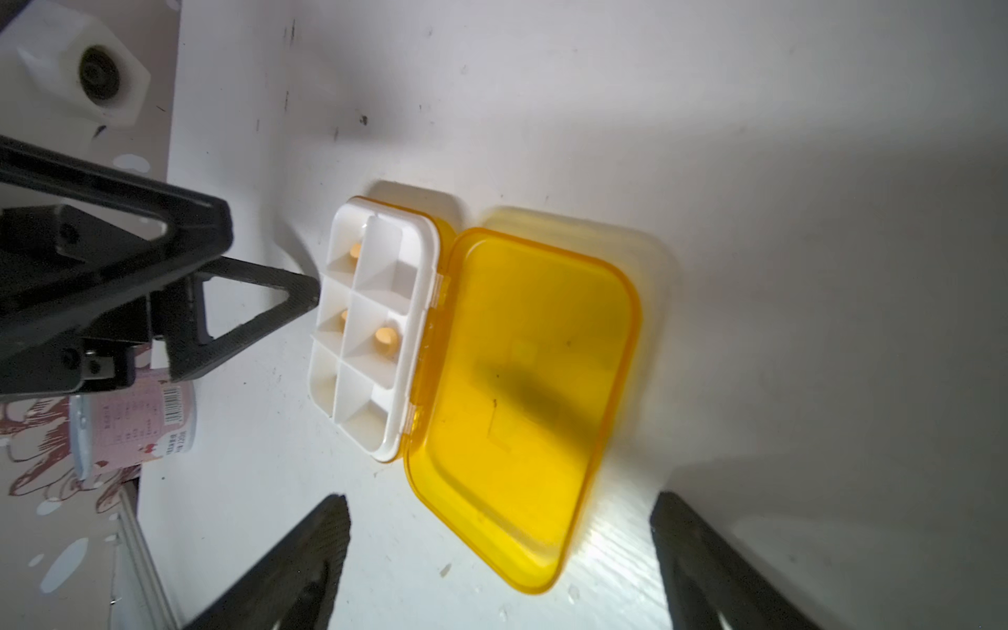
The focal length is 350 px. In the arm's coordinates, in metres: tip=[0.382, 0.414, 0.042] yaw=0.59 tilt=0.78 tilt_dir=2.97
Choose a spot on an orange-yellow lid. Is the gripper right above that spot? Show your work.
Orange-yellow lid: pixel (524, 402)
Spot straight below the gripper: (549, 479)
Offset right in the picture ≈ -0.009 m
Offset up in the picture ≈ 0.023 m
Picture right, in the arm's axes = (cos(yaw), sin(yaw)) = (cos(0.59), sin(0.59)) = (0.831, 0.556)
Picture up, in the arm's axes = (-sin(yaw), cos(yaw)) = (-0.556, 0.831)
Move = offset right × picture right + offset up × picture up = -0.009 × (0.831, 0.556) + 0.023 × (-0.556, 0.831) = (-0.020, 0.014) m
New position = tip + move = (0.382, 0.414) + (-0.020, 0.014) = (0.362, 0.428) m
Distance to move = √((-0.020)² + 0.014²) = 0.024 m
Lined up (within 0.02 m)? 0.024 ≥ 0.02, so no
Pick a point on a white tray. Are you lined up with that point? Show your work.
White tray: pixel (375, 327)
Spot straight below the gripper: (549, 479)
Offset right in the picture ≈ -0.076 m
Offset up in the picture ≈ 0.046 m
Picture right, in the arm's axes = (cos(yaw), sin(yaw)) = (cos(0.59), sin(0.59)) = (0.831, 0.556)
Picture up, in the arm's axes = (-sin(yaw), cos(yaw)) = (-0.556, 0.831)
Move = offset right × picture right + offset up × picture up = -0.076 × (0.831, 0.556) + 0.046 × (-0.556, 0.831) = (-0.089, -0.004) m
New position = tip + move = (0.382, 0.414) + (-0.089, -0.004) = (0.293, 0.410) m
Distance to move = √((-0.089)² + (-0.004)²) = 0.089 m
Lined up (within 0.02 m)? 0.089 ≥ 0.02, so no
